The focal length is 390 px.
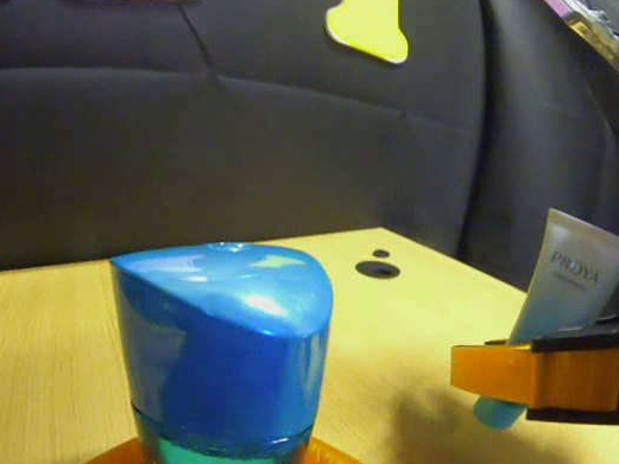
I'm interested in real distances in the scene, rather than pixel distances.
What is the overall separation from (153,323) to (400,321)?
1.031 feet

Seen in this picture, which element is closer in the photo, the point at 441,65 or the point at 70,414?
the point at 70,414

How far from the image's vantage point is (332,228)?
1.824ft

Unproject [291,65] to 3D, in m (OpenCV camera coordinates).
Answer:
(-0.012, -0.221, 0.414)

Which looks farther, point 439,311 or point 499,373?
point 439,311

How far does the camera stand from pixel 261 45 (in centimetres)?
38.2

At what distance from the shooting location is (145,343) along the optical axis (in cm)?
6.3

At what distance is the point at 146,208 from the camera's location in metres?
0.38

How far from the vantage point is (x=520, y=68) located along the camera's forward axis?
24.85 inches

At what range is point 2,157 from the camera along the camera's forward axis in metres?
0.27

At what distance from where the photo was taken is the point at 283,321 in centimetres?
6.3

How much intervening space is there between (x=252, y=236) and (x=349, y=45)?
316 millimetres

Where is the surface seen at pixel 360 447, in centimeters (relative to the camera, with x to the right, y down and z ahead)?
(3.7, 14.1, 19.2)

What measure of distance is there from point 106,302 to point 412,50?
0.57m

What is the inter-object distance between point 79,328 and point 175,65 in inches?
11.62

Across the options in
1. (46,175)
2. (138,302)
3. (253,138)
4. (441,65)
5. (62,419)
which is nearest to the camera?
(138,302)

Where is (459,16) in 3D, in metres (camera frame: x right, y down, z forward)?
(0.303, -0.455, 0.567)

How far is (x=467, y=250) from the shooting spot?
769 millimetres

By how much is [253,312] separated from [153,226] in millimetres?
371

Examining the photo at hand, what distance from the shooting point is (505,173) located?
697 millimetres

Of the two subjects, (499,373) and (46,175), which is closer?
(499,373)

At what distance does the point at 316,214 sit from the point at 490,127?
1.505 ft

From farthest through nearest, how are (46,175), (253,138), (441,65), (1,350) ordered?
(441,65)
(253,138)
(46,175)
(1,350)
